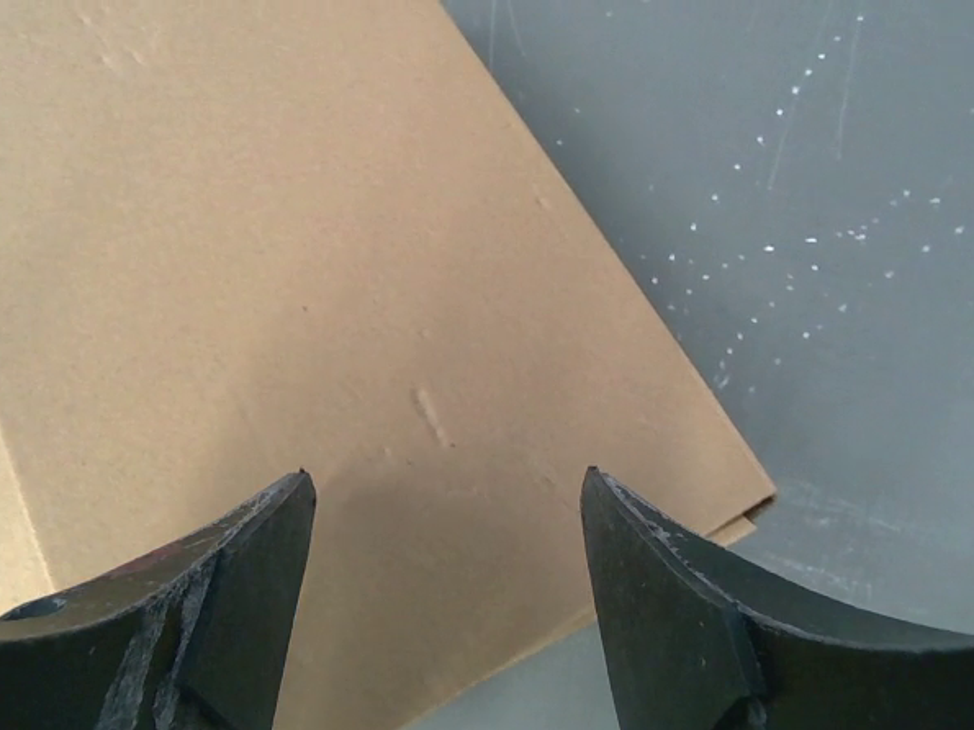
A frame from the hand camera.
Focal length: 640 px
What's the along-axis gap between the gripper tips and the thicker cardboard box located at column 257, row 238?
roughly 3.3 inches
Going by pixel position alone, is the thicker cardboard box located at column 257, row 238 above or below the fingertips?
above
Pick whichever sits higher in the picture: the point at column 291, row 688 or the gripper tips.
the gripper tips
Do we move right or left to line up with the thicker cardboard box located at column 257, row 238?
left
